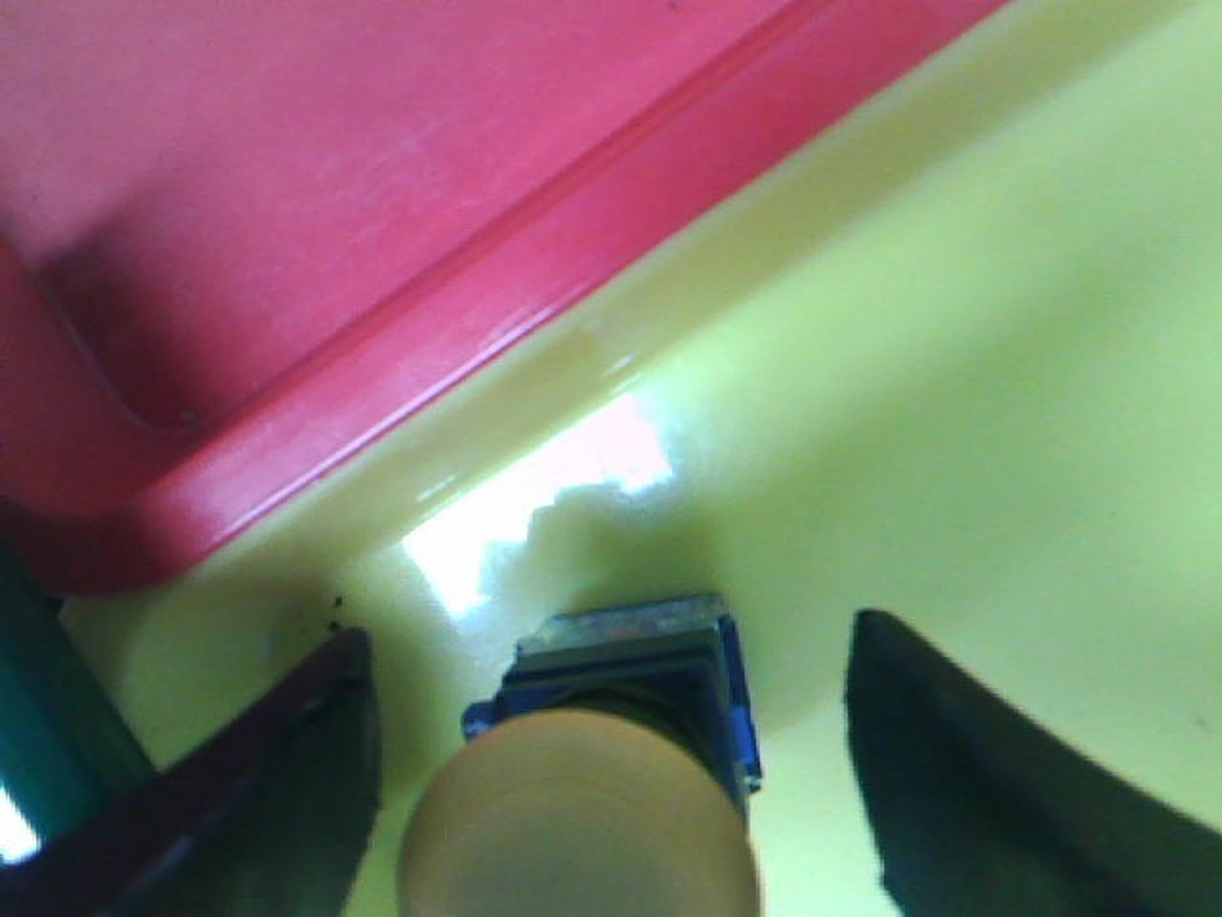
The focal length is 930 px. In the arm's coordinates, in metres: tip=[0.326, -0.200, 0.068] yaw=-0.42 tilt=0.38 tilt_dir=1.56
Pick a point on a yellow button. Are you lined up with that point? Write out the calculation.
Yellow button: pixel (579, 812)
Spot straight below the gripper: (622, 692)
Gap right in the picture ≈ 0.000 m
Gap up in the picture ≈ -0.002 m
Picture right, in the arm's axes = (cos(yaw), sin(yaw)) = (cos(-0.42), sin(-0.42)) = (0.913, -0.408)
Picture up, in the arm's axes = (-sin(yaw), cos(yaw)) = (0.408, 0.913)
Move = gap right × picture right + gap up × picture up = 0.000 × (0.913, -0.408) + (-0.002) × (0.408, 0.913) = (-0.001, -0.002) m
Goal = tip + move = (0.326, -0.200) + (-0.001, -0.002) = (0.325, -0.202) m
Length of the move = √((-0.001)² + (-0.002)²) = 0.002 m
Lined up (within 0.02 m)? 0.002 < 0.02, so yes
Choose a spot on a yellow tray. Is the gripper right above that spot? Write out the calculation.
Yellow tray: pixel (955, 383)
Spot straight below the gripper: (622, 692)
Gap right in the picture ≈ 0.048 m
Gap up in the picture ≈ 0.039 m
Picture right, in the arm's axes = (cos(yaw), sin(yaw)) = (cos(-0.42), sin(-0.42)) = (0.913, -0.408)
Picture up, in the arm's axes = (-sin(yaw), cos(yaw)) = (0.408, 0.913)
Move = gap right × picture right + gap up × picture up = 0.048 × (0.913, -0.408) + 0.039 × (0.408, 0.913) = (0.060, 0.016) m
Goal = tip + move = (0.326, -0.200) + (0.060, 0.016) = (0.386, -0.184) m
Length of the move = √(0.060² + 0.016²) = 0.062 m
Lined up (within 0.02 m)? 0.062 ≥ 0.02, so no
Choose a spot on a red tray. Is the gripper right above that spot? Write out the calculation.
Red tray: pixel (382, 190)
Spot straight below the gripper: (622, 692)
Gap right in the picture ≈ -0.044 m
Gap up in the picture ≈ 0.074 m
Picture right, in the arm's axes = (cos(yaw), sin(yaw)) = (cos(-0.42), sin(-0.42)) = (0.913, -0.408)
Picture up, in the arm's axes = (-sin(yaw), cos(yaw)) = (0.408, 0.913)
Move = gap right × picture right + gap up × picture up = -0.044 × (0.913, -0.408) + 0.074 × (0.408, 0.913) = (-0.010, 0.086) m
Goal = tip + move = (0.326, -0.200) + (-0.010, 0.086) = (0.316, -0.114) m
Length of the move = √((-0.010)² + 0.086²) = 0.087 m
Lined up (within 0.02 m)? 0.087 ≥ 0.02, so no
